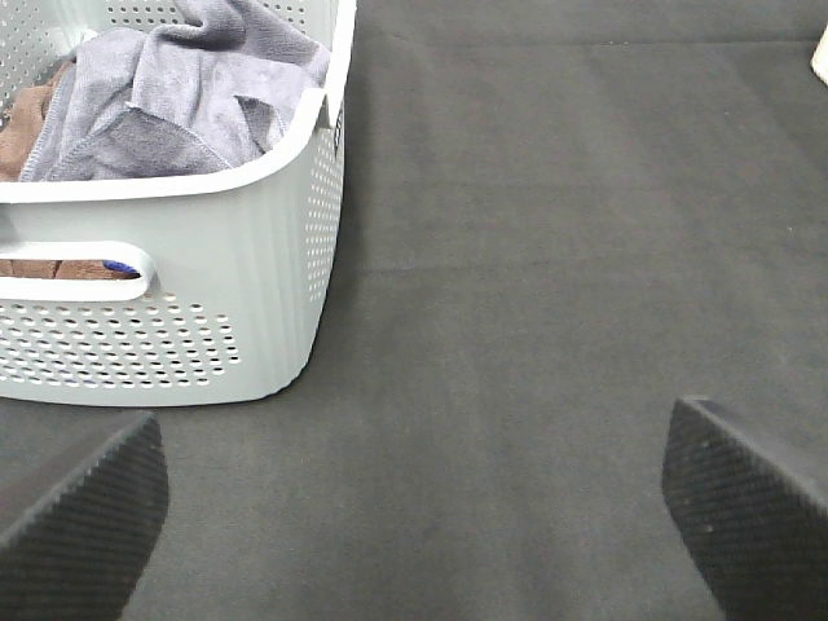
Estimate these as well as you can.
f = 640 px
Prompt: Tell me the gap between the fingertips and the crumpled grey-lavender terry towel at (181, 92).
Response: 17.4 inches, roughly.

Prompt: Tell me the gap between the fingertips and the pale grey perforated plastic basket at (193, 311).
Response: 8.6 inches, roughly.

